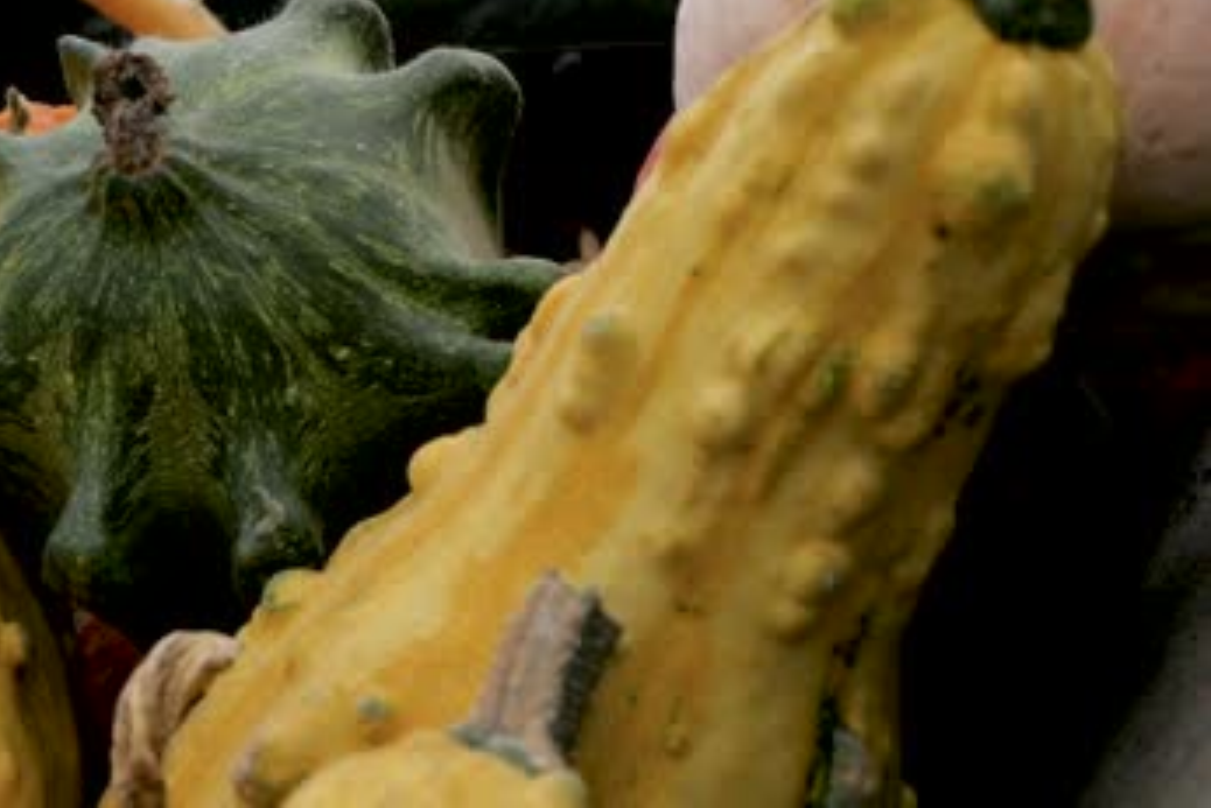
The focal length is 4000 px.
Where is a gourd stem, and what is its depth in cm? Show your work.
Pixel: (544, 676)
Edges: (505, 757), (582, 592)
Apparent size = √((582 − 505)² + (757 − 592)²) = 182 px
Actual size ≈ 2.3 cm
Distance from the camera = focal length × actual size ÷ apparent size = 4000 × 2.3 ÷ 182 = 50.5 cm
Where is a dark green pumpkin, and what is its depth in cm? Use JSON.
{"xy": [215, 309], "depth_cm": 59.3}
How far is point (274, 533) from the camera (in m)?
0.577
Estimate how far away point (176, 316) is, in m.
0.593
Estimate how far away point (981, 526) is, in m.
0.595
